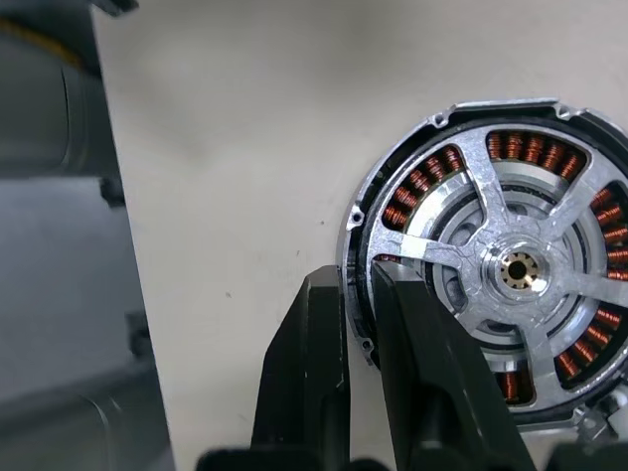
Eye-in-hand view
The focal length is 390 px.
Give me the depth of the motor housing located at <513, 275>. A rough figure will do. The motor housing located at <513, 275> sits about 11 cm away.
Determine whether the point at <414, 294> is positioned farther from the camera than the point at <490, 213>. No.
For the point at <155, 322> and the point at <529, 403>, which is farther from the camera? The point at <155, 322> is the more distant one.
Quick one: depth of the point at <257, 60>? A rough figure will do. The depth is 13 cm.
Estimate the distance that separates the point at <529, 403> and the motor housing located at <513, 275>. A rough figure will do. It comes to 4 cm.
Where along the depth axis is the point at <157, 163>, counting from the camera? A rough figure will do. It's roughly 13 cm from the lens.
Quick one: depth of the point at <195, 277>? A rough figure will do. About 13 cm.
